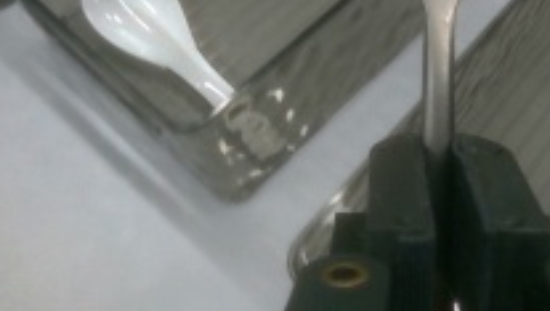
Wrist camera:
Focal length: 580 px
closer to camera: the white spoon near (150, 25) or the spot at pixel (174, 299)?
the spot at pixel (174, 299)
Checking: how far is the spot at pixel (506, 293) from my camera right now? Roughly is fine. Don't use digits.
seven centimetres
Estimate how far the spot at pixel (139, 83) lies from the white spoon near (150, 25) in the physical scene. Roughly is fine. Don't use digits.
three centimetres
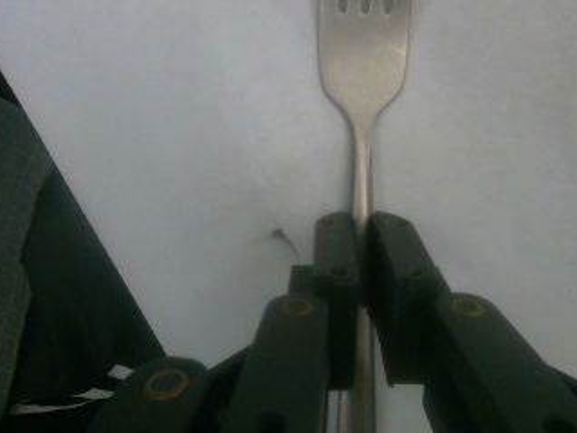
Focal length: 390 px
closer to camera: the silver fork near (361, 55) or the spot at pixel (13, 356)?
the silver fork near (361, 55)
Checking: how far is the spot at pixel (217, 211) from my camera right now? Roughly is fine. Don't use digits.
twelve centimetres
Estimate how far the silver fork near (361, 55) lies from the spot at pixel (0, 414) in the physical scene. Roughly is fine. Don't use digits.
twenty-three centimetres
